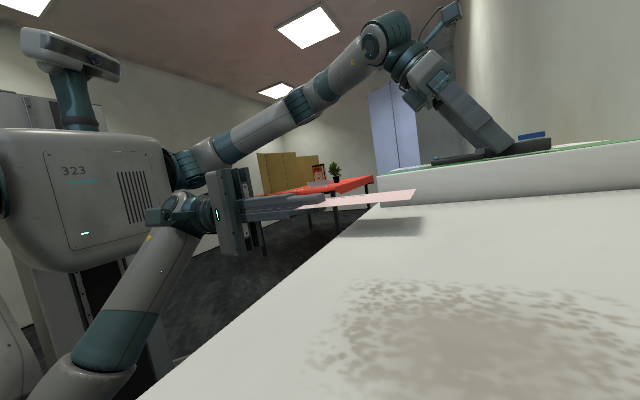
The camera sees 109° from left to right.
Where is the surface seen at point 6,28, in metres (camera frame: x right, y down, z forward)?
(-2.720, -1.488, 2.019)

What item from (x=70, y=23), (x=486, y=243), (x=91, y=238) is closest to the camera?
(x=486, y=243)

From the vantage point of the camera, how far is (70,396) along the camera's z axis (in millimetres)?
280

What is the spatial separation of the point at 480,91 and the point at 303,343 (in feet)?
8.632

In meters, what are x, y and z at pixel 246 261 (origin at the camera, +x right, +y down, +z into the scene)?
(-0.876, 0.733, 2.773)

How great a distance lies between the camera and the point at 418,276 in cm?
13.8

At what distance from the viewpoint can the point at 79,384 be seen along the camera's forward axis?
285 millimetres

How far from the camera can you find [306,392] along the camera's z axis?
7.6 centimetres

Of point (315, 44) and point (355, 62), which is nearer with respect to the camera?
point (355, 62)

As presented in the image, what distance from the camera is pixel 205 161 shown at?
2.340ft

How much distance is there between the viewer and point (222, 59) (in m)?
3.126

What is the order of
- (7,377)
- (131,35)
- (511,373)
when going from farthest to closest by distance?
(131,35) → (7,377) → (511,373)

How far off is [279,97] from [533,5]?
4456 mm

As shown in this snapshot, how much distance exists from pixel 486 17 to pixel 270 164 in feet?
7.207

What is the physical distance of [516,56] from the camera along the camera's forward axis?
114.4 centimetres

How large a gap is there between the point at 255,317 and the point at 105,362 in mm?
337

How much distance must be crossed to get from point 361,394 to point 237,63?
3.961 metres

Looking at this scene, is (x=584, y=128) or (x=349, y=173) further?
(x=349, y=173)

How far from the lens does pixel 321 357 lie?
0.293 ft

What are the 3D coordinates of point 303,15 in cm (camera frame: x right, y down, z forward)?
(-17.6, -196.3, 247.6)

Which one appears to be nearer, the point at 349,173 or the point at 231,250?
the point at 231,250

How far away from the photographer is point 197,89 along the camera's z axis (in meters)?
3.618

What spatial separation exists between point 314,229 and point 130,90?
3.024 meters
